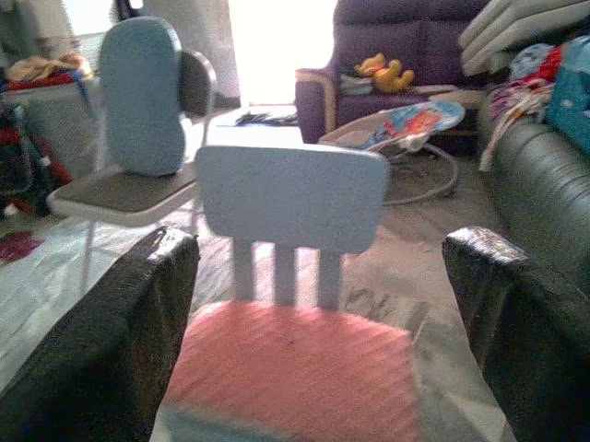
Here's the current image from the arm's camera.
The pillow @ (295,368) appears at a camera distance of 59 cm.
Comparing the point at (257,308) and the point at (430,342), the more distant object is the point at (430,342).
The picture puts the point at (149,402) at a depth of 7 cm.
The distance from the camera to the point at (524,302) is 7 cm.
